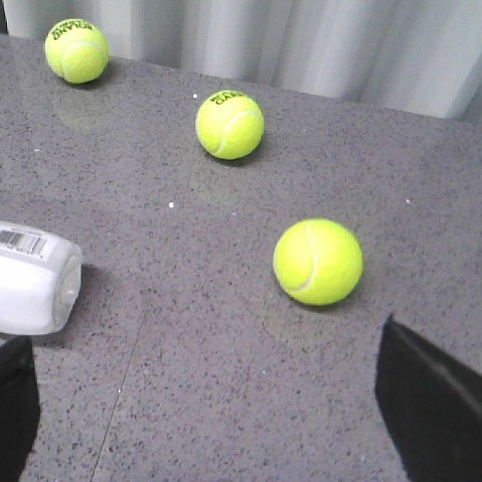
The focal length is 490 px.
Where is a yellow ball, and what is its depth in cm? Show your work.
Location: (76, 50)
Endpoints: (44, 51), (108, 51)
Span in the image = 108 - 44 = 64 px
Real span ≈ 6.9 cm
Depth = focal length × real span / span in the image = 490 × 6.9 / 64 = 52.8 cm
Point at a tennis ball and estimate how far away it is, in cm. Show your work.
Location: (318, 264)
Endpoints: (273, 262), (362, 262)
Span in the image = 362 - 273 = 89 px
Real span ≈ 6.7 cm
Depth = focal length × real span / span in the image = 490 × 6.7 / 89 = 36.9 cm
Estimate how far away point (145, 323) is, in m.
0.37
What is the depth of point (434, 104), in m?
0.62
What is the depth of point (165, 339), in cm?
36.7
